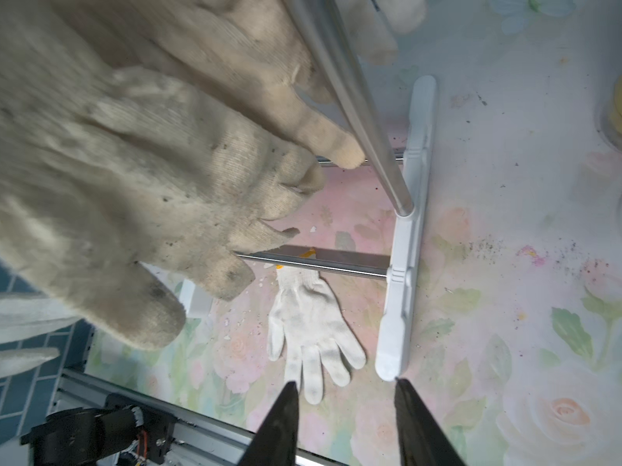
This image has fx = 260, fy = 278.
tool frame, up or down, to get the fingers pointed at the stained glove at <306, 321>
It's down in the gripper's frame.
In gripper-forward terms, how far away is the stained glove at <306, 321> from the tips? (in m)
Approximately 0.243 metres.
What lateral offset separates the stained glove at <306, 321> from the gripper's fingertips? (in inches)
My estimate is 2.1 inches to the left.
